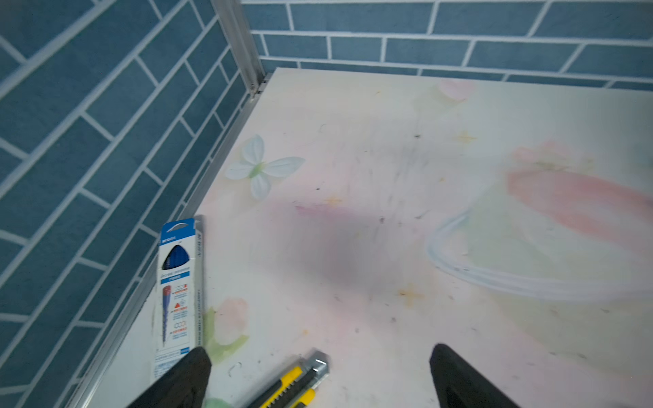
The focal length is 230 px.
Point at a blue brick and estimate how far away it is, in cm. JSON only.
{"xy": [375, 17], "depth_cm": 34.7}
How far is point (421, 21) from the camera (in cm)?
33.3
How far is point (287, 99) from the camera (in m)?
0.401
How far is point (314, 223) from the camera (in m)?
0.288
